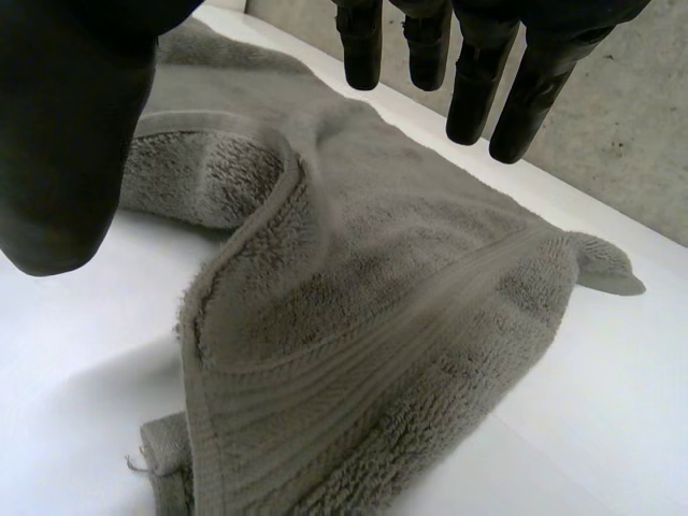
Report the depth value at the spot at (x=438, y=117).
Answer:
0.706 metres.
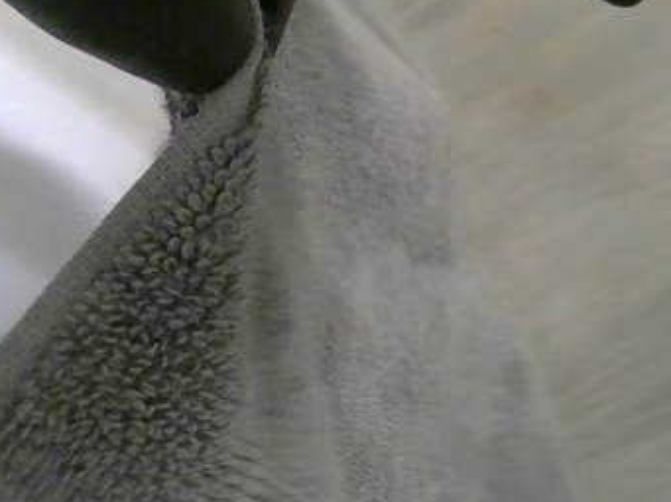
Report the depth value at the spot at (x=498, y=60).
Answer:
0.806 metres.
